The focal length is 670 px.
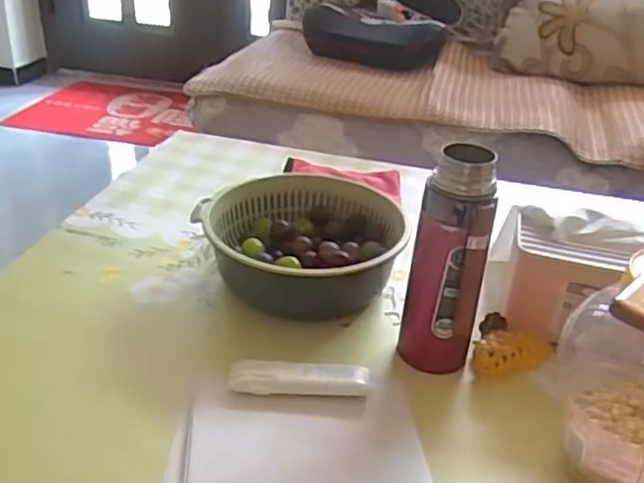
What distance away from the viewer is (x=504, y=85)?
1.618 meters

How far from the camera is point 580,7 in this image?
1.753 m

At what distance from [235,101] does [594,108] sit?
2.788 ft

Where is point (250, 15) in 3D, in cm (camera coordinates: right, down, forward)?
(-30.3, -95.6, 280.3)

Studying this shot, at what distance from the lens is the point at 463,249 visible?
1.907 feet

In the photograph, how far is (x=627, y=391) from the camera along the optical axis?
1.883ft

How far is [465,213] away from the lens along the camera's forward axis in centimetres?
57.5

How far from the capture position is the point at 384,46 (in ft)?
5.868

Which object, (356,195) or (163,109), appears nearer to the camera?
(356,195)

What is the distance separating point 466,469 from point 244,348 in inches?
9.97

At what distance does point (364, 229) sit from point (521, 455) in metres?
0.324

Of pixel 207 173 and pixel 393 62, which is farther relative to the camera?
pixel 393 62

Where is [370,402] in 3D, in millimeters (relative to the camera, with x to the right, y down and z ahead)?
(43, 144, 597)

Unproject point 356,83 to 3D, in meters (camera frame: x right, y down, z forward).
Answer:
(0.084, -0.381, 1.608)

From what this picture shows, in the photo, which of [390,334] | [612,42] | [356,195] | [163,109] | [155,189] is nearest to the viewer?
[390,334]

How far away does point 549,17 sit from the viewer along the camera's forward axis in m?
1.763

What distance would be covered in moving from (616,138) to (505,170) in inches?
9.22

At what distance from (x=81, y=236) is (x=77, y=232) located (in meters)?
0.014

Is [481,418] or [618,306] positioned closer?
[618,306]

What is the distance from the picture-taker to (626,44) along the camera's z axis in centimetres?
170.1

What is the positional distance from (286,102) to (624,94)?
86.1cm

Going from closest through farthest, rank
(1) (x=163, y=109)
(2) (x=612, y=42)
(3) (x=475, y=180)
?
(3) (x=475, y=180)
(2) (x=612, y=42)
(1) (x=163, y=109)

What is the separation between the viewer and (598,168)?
4.603ft
